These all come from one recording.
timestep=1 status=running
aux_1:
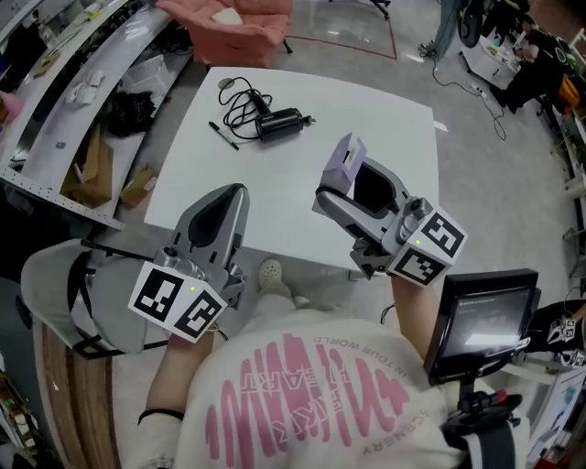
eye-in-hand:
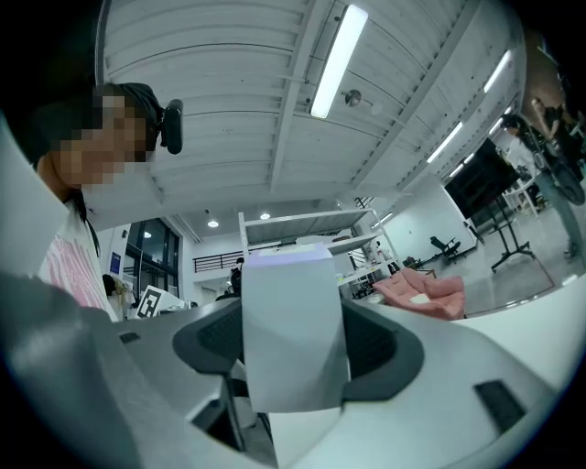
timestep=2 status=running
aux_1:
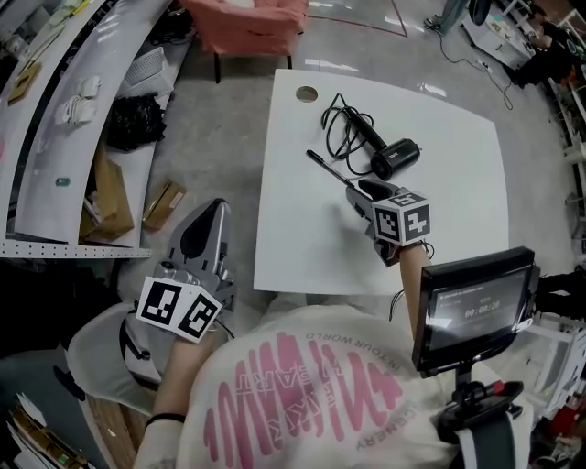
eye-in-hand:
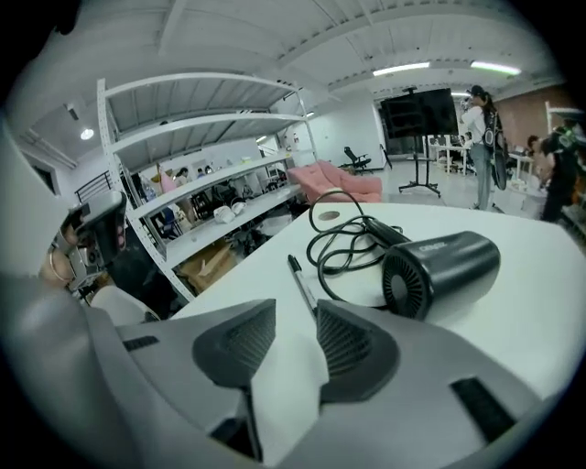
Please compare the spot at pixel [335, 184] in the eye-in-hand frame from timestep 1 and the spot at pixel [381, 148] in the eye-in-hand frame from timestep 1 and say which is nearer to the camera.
the spot at pixel [381, 148] in the eye-in-hand frame from timestep 1
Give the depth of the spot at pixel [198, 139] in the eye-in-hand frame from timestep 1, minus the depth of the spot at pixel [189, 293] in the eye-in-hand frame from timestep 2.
1.8 ft
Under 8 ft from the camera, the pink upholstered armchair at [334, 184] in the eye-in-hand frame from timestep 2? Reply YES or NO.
YES
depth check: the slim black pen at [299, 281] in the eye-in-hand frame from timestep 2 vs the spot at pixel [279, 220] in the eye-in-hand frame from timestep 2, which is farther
the spot at pixel [279, 220] in the eye-in-hand frame from timestep 2
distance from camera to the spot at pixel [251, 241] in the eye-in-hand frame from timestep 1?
6.1 ft
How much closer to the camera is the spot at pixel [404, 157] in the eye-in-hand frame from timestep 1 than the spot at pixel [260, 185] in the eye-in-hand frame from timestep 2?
4.1 ft
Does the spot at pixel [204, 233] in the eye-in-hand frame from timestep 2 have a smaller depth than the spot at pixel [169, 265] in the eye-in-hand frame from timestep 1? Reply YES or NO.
YES
